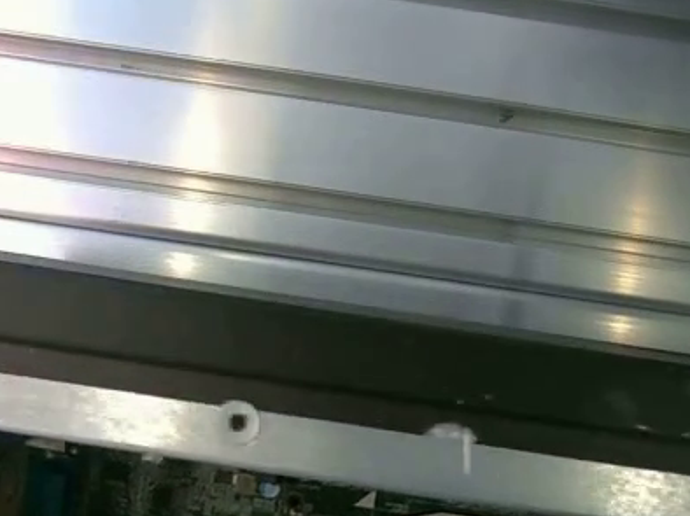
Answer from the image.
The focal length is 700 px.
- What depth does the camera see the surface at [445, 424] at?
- It's about 7.4 cm away.
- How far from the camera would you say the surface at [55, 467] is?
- Roughly 21.9 cm.
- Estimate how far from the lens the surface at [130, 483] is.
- I'd say 22.4 cm.
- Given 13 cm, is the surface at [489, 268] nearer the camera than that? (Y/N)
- N
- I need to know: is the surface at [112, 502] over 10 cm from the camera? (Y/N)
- Y
